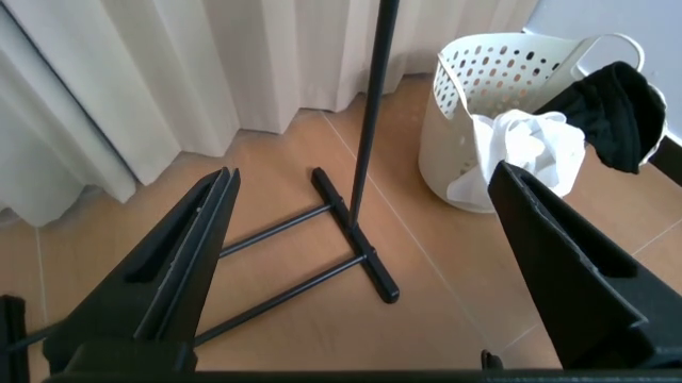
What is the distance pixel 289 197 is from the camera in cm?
94.3

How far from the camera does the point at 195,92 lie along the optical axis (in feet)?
2.559

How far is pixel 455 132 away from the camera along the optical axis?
0.723 metres

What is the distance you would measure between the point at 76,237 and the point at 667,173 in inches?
65.51

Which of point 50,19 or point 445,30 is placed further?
point 445,30

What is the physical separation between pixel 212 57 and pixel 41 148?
41.4 cm

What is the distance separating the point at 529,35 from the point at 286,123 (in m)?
0.679

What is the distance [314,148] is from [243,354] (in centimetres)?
58.1

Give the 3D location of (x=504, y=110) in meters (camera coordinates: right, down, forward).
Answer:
(0.490, -0.238, 1.013)

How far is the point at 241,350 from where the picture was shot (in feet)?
2.395

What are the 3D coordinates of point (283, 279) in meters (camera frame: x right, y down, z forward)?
(-0.125, 0.208, 0.818)

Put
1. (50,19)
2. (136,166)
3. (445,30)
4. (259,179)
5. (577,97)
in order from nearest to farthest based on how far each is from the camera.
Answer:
(50,19)
(577,97)
(136,166)
(259,179)
(445,30)

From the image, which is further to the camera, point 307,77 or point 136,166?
point 307,77

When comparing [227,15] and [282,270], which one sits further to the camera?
[282,270]

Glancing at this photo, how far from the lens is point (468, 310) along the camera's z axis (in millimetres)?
801

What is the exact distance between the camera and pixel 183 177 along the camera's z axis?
958mm

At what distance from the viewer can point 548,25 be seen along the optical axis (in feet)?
3.925

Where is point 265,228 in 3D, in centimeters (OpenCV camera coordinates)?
(-18.2, 9.5, 89.0)

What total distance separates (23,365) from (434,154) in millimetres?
975

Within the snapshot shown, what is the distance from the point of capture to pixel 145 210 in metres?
0.896

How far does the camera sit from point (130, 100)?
749mm

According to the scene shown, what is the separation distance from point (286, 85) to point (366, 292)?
57.1cm

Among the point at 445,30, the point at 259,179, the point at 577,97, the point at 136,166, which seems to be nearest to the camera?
the point at 577,97
